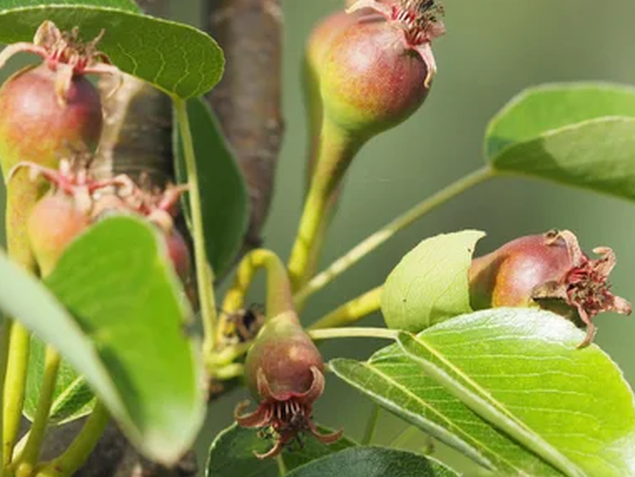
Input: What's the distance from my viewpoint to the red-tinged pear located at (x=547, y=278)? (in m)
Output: 0.265 m.
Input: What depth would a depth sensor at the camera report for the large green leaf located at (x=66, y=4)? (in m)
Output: 0.254 m.
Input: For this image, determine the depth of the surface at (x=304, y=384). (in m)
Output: 0.256 m.
